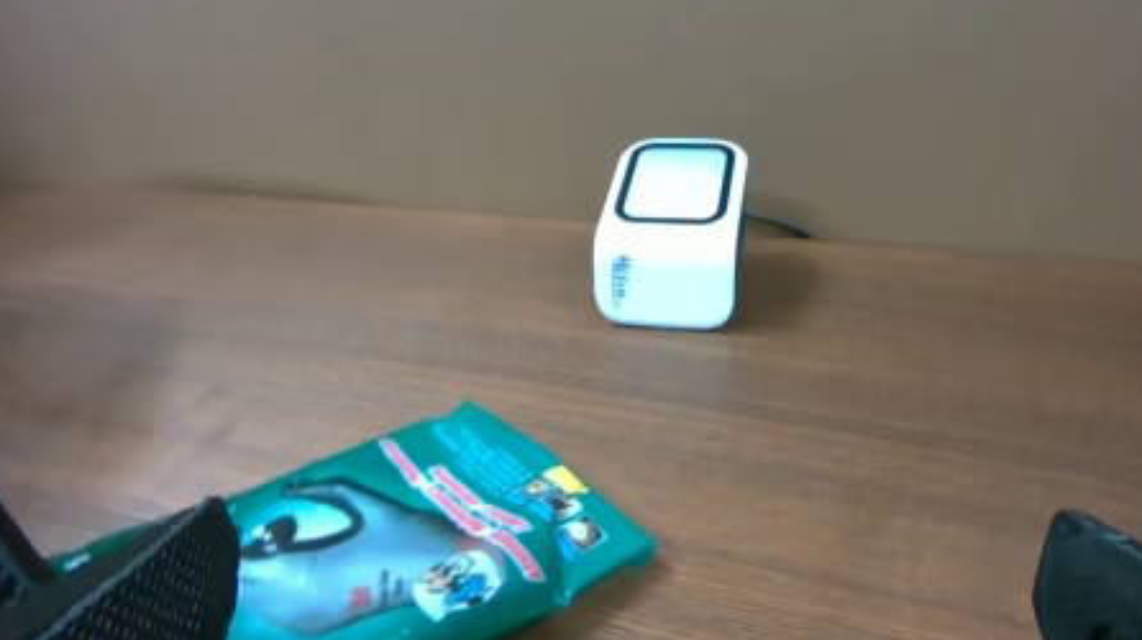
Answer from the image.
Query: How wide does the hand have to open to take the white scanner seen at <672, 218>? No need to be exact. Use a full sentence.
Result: Measured across, the white scanner seen at <672, 218> comes to 4 inches.
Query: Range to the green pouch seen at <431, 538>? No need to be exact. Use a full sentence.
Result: The estimated depth of the green pouch seen at <431, 538> from the camera is 13 inches.
